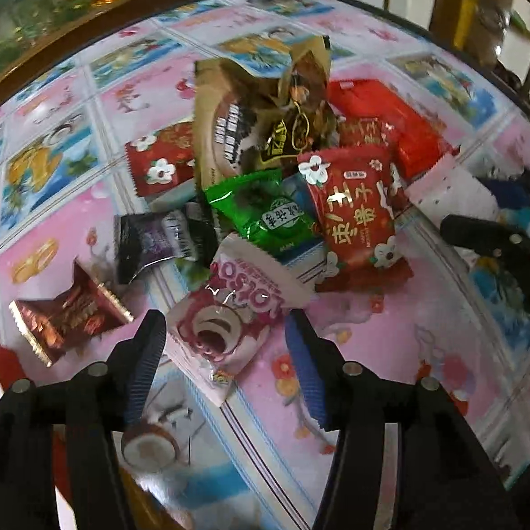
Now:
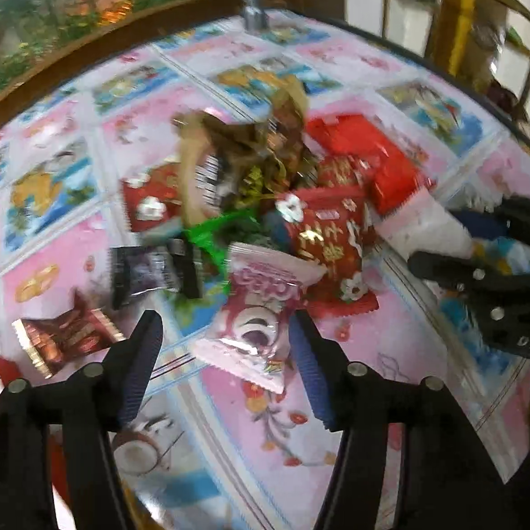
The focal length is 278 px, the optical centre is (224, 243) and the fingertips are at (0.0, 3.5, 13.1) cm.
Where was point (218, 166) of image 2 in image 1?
[240, 116]
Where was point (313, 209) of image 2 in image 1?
[340, 169]
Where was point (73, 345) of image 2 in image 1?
[75, 327]
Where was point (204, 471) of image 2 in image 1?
[230, 465]
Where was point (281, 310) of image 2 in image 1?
[312, 280]
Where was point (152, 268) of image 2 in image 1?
[165, 235]
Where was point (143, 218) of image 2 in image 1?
[151, 181]
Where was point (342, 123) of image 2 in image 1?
[359, 87]
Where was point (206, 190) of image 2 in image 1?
[226, 144]
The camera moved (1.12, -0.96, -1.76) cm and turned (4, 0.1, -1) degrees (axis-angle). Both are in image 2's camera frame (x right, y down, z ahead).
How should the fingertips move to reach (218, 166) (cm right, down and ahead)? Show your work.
Match in image 1: (240, 116)
Lens distortion: too large to triangulate
Depth ~ 13.5 cm
Right of the camera = (x - centre x) * depth / focal length = (218 - 224) * 13.5 / 278 = -0.3 cm
Down from the camera = (y - centre y) * depth / focal length = (166 - 243) * 13.5 / 278 = -3.7 cm
Offset = (right, down, depth) - fingertips = (-0.3, -3.7, 13.5) - (0.0, 3.5, 13.1) = (-0.3, -7.2, 0.4) cm
Would closing now pinch that exact spot? no
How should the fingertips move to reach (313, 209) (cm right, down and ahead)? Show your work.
Match in image 1: (340, 169)
Lens distortion: too large to triangulate
Depth ~ 14.7 cm
Right of the camera ~ 4.9 cm
Down from the camera ~ -1.9 cm
Offset = (right, down, depth) - fingertips = (4.9, -1.9, 14.7) - (0.0, 3.5, 13.1) = (4.9, -5.4, 1.6) cm
Would closing now pinch that exact spot? no
